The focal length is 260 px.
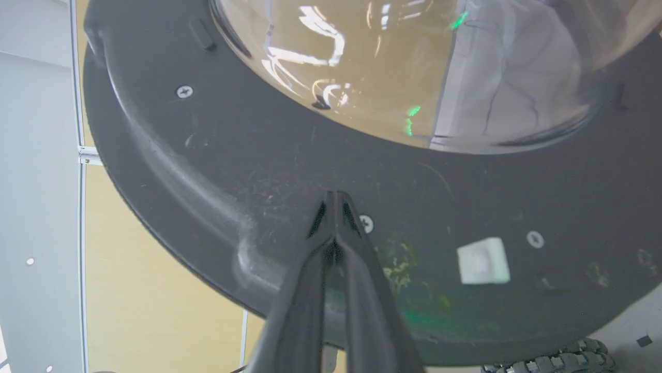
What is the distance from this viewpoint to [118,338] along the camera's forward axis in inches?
30.83

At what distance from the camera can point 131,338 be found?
785 mm
